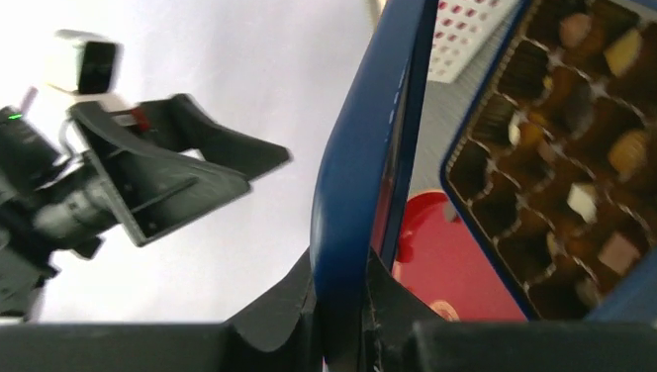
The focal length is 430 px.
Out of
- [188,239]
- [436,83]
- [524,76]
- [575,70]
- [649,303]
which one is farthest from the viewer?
[188,239]

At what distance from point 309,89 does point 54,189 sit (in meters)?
0.363

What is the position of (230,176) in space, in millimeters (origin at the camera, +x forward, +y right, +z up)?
(282, -64, 6)

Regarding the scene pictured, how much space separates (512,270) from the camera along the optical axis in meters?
0.294

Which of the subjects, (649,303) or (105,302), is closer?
(649,303)

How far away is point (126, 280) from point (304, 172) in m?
0.376

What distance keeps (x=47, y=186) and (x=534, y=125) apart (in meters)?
0.377

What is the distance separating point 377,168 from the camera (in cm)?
9.3

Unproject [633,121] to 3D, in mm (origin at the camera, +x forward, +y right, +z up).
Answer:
(240, 178, 38)

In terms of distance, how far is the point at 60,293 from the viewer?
74.9 cm

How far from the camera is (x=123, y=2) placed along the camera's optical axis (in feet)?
1.657

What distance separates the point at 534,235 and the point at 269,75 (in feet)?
1.372

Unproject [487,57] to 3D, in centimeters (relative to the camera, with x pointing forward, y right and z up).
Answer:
(41.4, 15.6, 12.6)

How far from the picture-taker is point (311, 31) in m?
0.569

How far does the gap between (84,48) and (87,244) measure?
166 mm

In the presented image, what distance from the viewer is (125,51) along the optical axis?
1.764ft

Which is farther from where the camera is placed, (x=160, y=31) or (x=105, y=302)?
(x=105, y=302)

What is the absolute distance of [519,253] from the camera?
30.6 cm

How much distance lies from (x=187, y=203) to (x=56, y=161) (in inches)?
5.66

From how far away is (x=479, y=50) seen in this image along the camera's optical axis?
16.77 inches

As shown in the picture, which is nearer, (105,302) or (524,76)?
(524,76)

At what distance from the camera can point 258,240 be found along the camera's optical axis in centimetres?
79.3

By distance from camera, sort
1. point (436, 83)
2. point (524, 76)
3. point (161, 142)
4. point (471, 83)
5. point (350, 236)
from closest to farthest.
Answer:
point (350, 236) → point (524, 76) → point (161, 142) → point (471, 83) → point (436, 83)
